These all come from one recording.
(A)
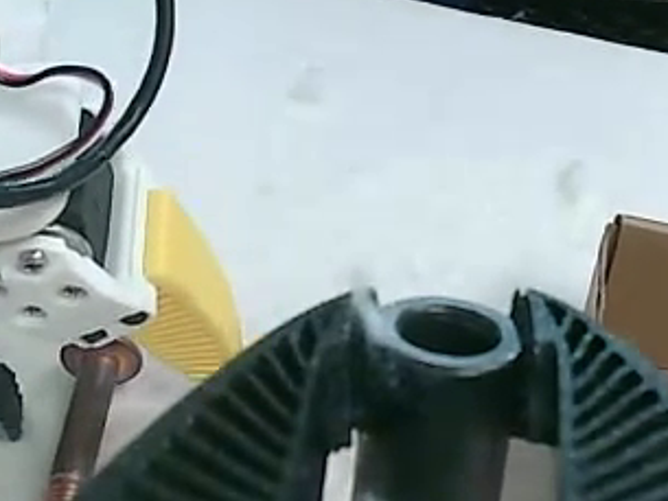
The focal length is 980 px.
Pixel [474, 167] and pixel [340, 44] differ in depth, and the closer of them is pixel [474, 167].
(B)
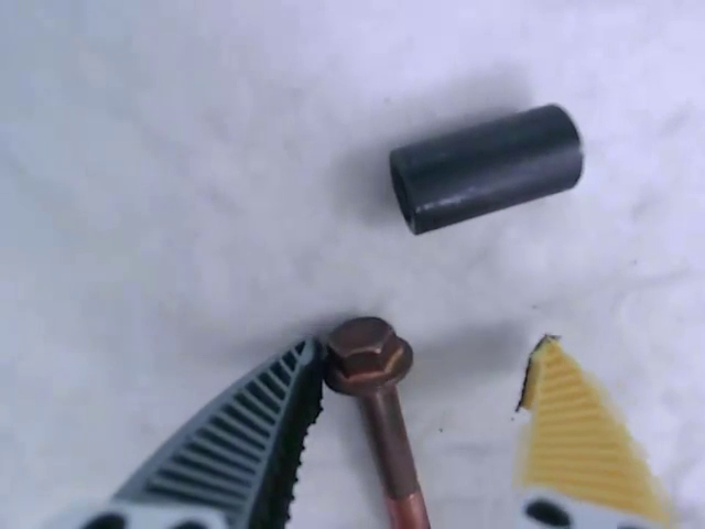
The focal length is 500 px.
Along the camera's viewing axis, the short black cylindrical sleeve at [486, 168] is 4.2 in out.
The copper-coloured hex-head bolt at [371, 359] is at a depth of 4.7 in.
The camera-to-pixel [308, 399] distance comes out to 4.4 in.
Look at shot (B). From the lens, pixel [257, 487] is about 3.4 in away.
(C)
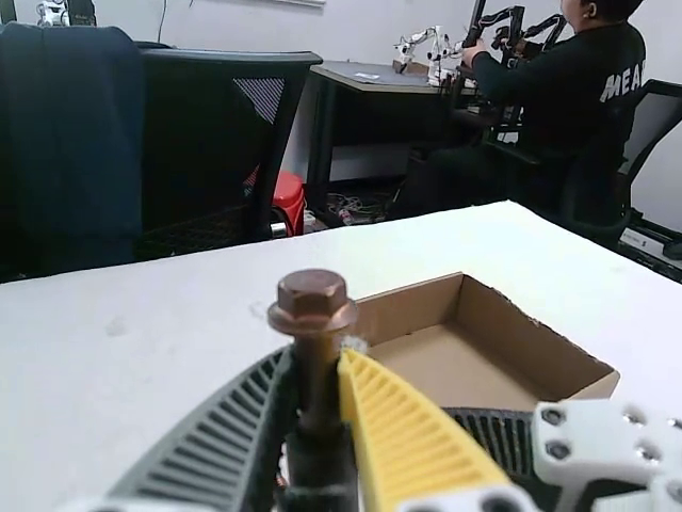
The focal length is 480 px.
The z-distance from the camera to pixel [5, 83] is 19.3 in.
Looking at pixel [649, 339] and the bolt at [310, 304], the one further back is pixel [649, 339].
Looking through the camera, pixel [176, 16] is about 90.7 in away.
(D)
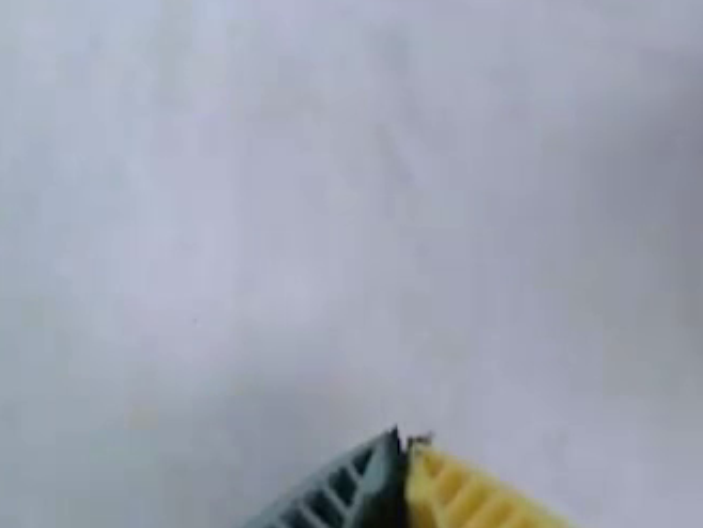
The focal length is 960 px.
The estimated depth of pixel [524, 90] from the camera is 7.0 in.
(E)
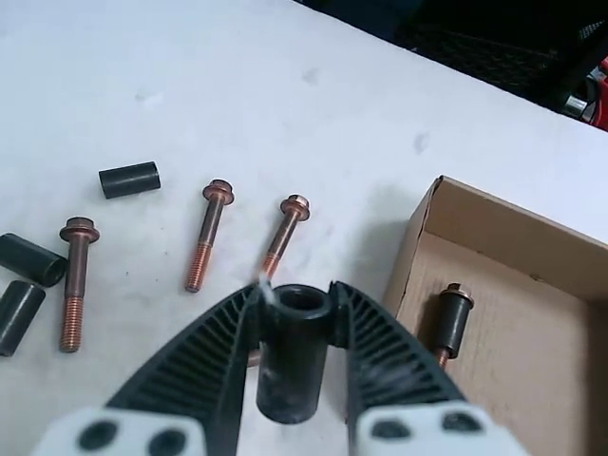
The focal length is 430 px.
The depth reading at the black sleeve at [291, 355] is 4.7 in.
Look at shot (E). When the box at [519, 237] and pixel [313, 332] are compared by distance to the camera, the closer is pixel [313, 332].
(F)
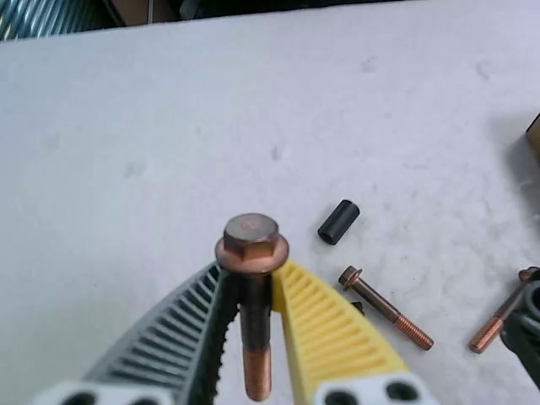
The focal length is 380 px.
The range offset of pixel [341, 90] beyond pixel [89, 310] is 4.0 in.
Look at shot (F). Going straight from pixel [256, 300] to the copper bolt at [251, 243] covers 0.9 in.
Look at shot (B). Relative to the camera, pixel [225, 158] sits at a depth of 4.4 in.
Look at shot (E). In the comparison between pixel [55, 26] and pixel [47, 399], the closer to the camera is pixel [47, 399].
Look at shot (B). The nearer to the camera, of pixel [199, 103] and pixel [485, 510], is pixel [199, 103].
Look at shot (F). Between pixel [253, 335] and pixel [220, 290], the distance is 1.3 in.
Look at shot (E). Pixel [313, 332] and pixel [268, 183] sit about 8.2 in from each other.
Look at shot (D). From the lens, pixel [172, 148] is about 7.2 in away.
